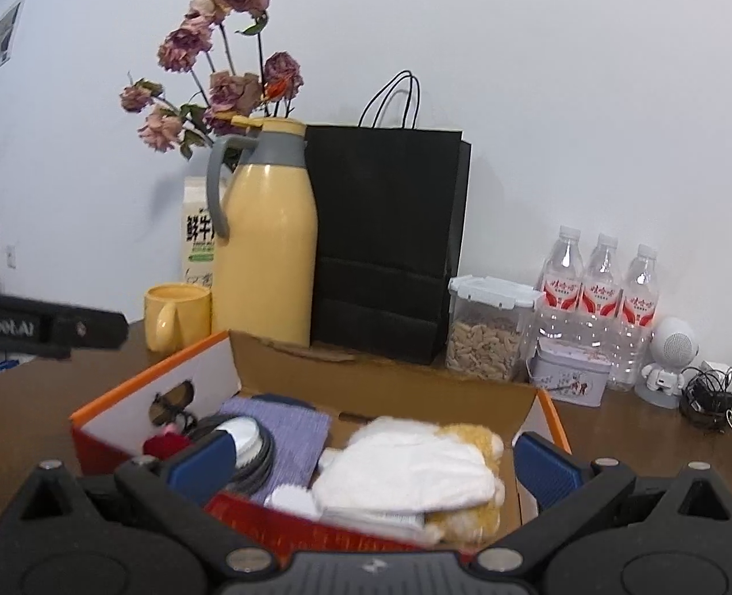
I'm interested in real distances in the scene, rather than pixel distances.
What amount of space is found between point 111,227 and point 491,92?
3.063ft

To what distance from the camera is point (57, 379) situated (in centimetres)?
40.9

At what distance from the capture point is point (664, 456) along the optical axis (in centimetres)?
38.3

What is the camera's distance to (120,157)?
91.0cm

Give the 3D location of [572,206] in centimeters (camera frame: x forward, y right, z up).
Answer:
(59.1, 31.3, 14.4)

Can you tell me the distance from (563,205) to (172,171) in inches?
30.82

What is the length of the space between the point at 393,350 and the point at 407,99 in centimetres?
40.5

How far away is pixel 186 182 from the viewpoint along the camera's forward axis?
63.2cm

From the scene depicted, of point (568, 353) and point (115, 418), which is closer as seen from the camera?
point (115, 418)

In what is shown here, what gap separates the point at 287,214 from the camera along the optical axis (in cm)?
51.5

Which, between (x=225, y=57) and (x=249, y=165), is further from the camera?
(x=225, y=57)

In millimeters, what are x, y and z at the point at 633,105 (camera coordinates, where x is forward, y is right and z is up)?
(520, 409, 309)

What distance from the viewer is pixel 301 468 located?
299 mm

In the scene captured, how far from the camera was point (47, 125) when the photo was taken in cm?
102.8

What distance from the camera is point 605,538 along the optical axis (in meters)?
0.05

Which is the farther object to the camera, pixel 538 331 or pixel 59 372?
pixel 538 331

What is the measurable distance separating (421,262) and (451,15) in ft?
1.41

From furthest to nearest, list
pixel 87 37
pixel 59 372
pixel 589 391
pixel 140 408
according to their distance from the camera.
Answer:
pixel 87 37, pixel 589 391, pixel 59 372, pixel 140 408

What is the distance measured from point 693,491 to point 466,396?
33.0 centimetres

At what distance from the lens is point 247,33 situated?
18.04 inches

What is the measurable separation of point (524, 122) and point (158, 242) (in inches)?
31.30

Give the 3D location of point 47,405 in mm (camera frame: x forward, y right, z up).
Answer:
(353, -342, -107)

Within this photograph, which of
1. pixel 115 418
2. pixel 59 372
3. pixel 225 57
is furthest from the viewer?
pixel 225 57
